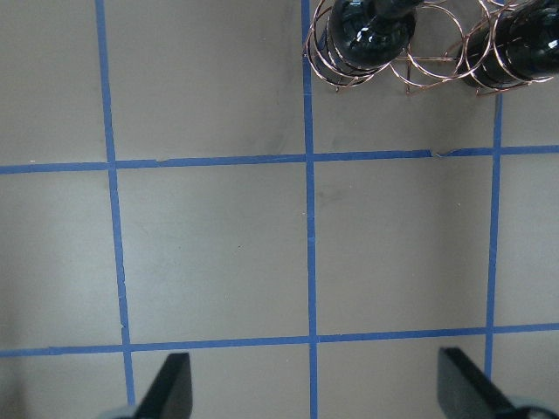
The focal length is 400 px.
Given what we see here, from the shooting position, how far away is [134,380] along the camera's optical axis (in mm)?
536

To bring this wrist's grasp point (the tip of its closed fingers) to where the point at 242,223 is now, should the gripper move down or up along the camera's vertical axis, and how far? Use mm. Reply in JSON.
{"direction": "up", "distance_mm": 38}

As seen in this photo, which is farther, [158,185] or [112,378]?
[112,378]

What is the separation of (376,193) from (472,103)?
6.37 inches

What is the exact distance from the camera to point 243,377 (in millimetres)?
540

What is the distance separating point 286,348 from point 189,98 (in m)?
0.344

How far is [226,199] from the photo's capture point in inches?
19.95

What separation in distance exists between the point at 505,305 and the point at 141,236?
486 mm

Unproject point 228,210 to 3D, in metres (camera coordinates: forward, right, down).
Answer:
(0.509, -0.071, 0.005)

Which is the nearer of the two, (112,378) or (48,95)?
(48,95)

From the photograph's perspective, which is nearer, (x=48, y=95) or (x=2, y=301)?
(x=48, y=95)

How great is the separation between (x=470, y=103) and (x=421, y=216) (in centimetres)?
15.3

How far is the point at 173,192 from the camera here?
0.503 metres

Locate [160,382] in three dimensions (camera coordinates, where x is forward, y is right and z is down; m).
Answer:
(0.122, -0.038, 0.053)

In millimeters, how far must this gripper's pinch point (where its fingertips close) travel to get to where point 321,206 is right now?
359

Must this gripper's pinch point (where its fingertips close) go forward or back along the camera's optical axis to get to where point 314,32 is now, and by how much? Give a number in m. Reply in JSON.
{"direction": "forward", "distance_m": 0.215}

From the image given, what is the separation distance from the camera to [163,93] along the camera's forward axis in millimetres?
487

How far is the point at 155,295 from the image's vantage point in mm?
521

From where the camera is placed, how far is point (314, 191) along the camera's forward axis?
1.669 ft

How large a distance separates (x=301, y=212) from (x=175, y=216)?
0.523ft

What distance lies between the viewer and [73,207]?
50.2cm

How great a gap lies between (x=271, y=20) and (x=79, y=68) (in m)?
0.236

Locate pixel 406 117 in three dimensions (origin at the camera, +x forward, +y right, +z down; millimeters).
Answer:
(500, 151, -111)

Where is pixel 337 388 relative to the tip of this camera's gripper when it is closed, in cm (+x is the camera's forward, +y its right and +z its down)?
(38.7, 6.1, 18.6)

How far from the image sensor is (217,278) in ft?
1.707
